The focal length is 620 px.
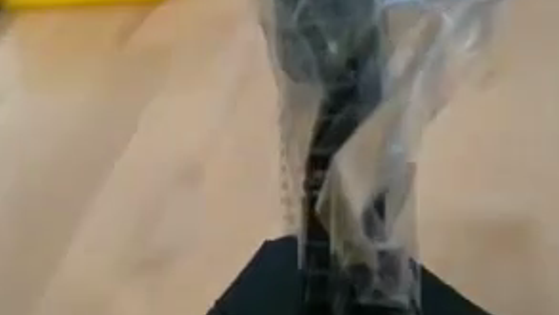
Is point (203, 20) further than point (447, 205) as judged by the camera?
Yes

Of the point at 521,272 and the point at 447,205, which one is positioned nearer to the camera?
the point at 521,272

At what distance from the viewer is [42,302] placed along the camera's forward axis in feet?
0.806

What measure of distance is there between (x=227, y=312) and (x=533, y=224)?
7.69 inches

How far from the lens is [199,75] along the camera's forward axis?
0.346 metres

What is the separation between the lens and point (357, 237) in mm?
76

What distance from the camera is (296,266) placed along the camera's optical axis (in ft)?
0.289

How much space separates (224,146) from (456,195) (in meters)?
0.111

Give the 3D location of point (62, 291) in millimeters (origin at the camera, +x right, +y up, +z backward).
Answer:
(-88, -54, -248)

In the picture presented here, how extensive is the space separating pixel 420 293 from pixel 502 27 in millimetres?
294

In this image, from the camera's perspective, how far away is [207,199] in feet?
0.903

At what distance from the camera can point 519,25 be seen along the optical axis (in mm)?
339

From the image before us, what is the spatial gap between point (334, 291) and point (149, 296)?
0.577 feet

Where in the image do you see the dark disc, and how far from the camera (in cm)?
[323, 123], 7.7 cm

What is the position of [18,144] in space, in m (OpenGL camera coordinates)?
(-0.138, 0.007, -0.323)

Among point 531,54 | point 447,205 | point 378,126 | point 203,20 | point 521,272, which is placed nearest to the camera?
point 378,126

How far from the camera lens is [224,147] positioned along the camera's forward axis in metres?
0.299

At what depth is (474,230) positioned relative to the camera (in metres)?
0.243
